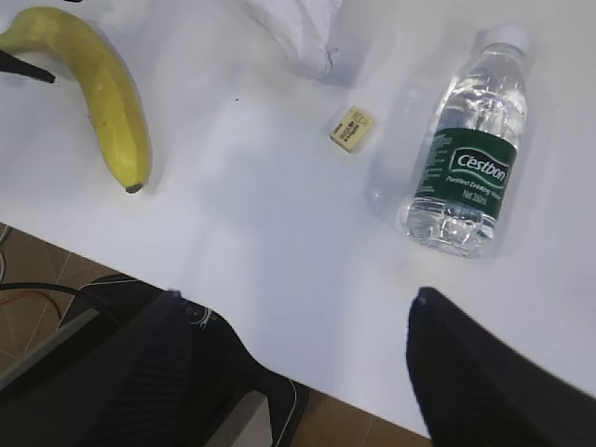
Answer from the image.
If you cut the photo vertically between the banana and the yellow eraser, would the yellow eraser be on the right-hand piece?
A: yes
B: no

A: yes

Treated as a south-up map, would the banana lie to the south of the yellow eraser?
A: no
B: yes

B: yes

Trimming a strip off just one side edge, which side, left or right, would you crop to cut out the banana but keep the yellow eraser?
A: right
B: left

B: left

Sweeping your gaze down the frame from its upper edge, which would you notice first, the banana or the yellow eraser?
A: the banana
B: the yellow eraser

A: the banana

